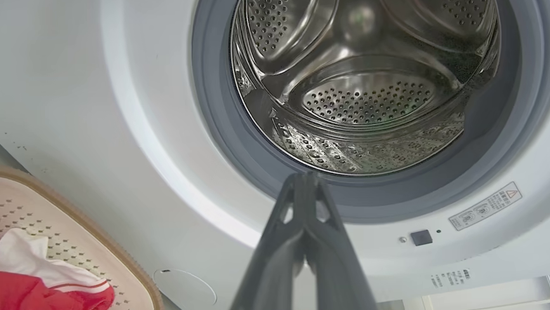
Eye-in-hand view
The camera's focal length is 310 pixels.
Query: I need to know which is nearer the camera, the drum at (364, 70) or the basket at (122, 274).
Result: The basket is closer to the camera.
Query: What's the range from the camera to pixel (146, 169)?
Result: Around 40.8 centimetres.
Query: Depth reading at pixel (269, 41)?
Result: I'd say 69.4 centimetres.
